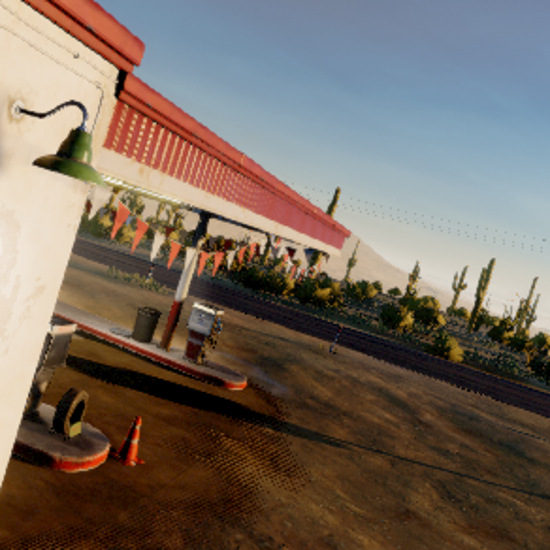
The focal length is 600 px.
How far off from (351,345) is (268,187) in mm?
18774

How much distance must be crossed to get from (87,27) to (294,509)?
7935mm

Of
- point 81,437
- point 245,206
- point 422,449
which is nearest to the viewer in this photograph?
point 245,206

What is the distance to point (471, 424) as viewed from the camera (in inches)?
756

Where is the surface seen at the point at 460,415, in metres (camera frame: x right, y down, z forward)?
(5.73, 4.38, 19.96)

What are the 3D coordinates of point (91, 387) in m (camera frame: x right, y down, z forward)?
(-3.79, 2.26, 12.03)

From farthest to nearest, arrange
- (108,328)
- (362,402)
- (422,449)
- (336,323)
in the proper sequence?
(336,323) > (362,402) > (108,328) > (422,449)

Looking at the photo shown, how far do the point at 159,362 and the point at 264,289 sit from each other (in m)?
22.3

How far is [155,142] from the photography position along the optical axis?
5398mm

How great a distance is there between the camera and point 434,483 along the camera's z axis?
13.1 m

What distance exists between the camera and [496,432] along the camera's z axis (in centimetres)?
1906

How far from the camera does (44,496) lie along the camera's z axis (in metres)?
7.38

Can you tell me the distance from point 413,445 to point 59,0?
13988 millimetres

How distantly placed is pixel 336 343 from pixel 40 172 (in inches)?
890

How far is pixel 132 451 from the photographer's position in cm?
918

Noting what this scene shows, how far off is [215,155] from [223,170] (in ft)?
1.84

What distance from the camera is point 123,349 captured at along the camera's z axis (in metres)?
15.6

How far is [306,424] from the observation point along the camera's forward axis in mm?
14392

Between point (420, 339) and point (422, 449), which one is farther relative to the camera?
point (420, 339)

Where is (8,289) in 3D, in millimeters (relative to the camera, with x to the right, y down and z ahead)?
(-1875, 92, 4043)

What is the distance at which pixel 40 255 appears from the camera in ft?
14.0

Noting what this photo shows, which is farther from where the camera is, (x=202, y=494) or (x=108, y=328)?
(x=108, y=328)
